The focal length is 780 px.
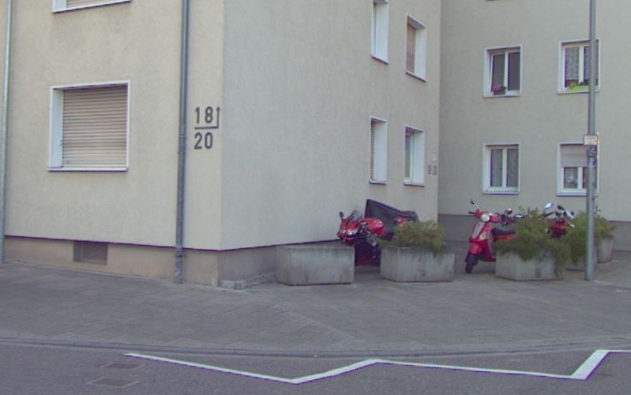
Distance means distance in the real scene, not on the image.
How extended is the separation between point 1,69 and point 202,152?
14.9 feet

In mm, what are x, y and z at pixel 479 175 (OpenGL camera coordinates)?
(5334, 726, -27248)

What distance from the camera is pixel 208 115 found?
1196cm

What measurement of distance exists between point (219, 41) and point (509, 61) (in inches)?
674

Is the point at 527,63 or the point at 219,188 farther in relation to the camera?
the point at 527,63

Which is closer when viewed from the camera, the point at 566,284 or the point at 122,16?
the point at 122,16

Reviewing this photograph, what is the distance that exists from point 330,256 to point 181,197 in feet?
8.84

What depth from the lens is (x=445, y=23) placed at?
90.9ft

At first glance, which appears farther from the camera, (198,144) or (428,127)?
(428,127)

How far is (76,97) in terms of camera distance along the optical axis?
1343 centimetres

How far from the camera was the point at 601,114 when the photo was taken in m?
25.4

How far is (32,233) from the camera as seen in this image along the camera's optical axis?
13.7m

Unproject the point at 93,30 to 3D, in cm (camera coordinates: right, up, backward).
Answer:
(-380, 276, -1286)

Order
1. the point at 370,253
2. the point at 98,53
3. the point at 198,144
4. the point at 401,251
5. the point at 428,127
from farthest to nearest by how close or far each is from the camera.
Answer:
the point at 428,127 > the point at 370,253 > the point at 401,251 > the point at 98,53 > the point at 198,144

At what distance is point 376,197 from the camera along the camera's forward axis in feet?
55.1

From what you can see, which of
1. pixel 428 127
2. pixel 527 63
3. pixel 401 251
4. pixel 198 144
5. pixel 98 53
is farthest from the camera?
pixel 527 63

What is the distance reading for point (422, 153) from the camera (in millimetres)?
22236

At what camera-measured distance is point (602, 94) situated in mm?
25450

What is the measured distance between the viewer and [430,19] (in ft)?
75.0

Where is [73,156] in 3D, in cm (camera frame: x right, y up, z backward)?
(-435, 72, -1351)

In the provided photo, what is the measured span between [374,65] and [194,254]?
26.6 ft

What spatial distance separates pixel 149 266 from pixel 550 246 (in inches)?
298

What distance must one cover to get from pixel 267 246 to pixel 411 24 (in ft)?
34.2
